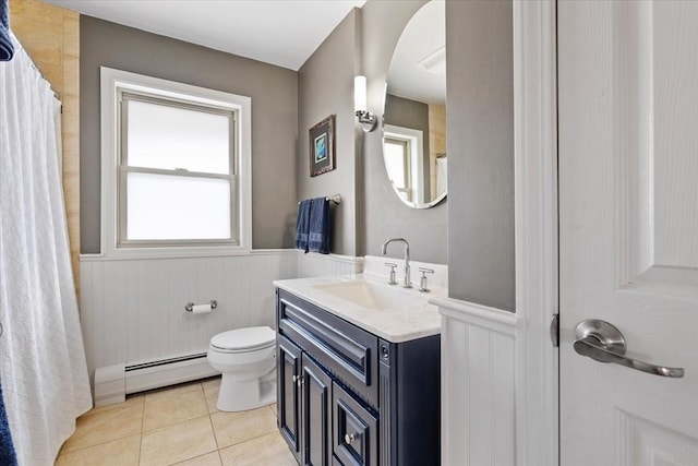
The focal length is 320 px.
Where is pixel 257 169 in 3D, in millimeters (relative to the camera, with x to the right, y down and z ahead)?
(-771, -535, 2689)

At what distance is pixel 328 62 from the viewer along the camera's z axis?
2336mm

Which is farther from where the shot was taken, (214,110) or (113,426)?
(214,110)

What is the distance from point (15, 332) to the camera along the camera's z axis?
4.29ft

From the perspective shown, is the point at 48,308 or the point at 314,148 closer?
the point at 48,308

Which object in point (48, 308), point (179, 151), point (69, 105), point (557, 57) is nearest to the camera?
point (557, 57)

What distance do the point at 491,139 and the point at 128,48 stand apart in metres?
2.65

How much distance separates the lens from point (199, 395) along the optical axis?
2.25 m

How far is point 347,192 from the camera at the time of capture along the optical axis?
209cm

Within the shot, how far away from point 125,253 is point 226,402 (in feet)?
4.08

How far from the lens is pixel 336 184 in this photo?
87.6 inches

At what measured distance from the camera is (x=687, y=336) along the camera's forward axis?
0.51 metres

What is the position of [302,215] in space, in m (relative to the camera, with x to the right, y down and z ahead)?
(-0.36, -0.14, 2.48)

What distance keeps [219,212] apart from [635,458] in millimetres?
2678

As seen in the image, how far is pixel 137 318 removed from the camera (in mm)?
2287

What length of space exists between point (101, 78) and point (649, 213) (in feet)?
9.58

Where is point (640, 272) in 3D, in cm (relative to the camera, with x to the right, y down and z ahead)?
(52, 7, 57)

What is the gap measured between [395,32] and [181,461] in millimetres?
2516

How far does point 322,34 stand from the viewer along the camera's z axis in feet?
7.60

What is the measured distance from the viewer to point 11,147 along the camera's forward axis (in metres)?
1.36

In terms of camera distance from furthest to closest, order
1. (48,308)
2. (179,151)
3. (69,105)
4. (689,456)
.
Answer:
(179,151) → (69,105) → (48,308) → (689,456)

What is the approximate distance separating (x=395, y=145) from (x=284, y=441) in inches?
69.2

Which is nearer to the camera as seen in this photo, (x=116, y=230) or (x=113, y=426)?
(x=113, y=426)
